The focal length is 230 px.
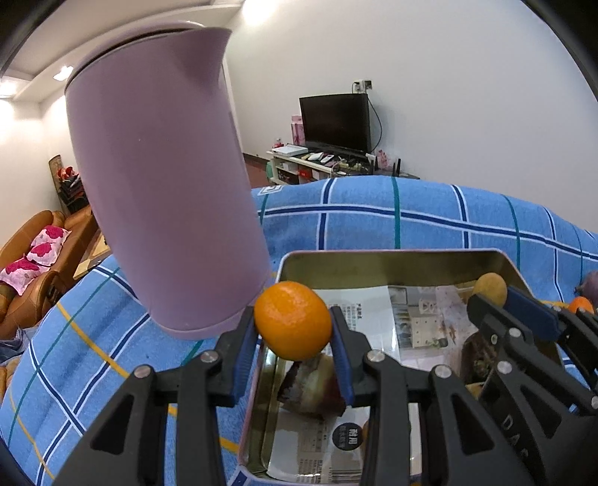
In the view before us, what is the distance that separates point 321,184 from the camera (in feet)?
0.84

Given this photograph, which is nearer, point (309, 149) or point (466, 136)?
point (466, 136)

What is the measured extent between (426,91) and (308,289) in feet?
4.94

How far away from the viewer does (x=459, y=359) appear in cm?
12.4

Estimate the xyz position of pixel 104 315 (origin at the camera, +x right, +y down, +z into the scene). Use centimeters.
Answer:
(-20.1, 6.4, 17.7)

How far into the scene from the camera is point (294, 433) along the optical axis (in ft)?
0.35

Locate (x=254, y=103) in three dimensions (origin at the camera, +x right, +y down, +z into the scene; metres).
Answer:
(-0.560, -2.201, 2.740)

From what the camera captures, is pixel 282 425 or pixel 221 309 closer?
pixel 282 425

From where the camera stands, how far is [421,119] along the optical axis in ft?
3.49

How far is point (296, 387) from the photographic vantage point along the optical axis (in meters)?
0.10

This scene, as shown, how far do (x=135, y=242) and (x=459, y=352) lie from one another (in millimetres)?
242

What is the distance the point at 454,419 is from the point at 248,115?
12.600 feet

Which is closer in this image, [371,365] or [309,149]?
[371,365]

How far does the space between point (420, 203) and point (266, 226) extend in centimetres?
17.6

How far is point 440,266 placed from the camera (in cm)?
16.5

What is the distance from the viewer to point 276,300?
102 mm

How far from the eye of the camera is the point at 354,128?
1.43 metres

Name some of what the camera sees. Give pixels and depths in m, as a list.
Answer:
- metal tray (392, 257): 0.166 m
- mauve jug (164, 194): 0.112 m
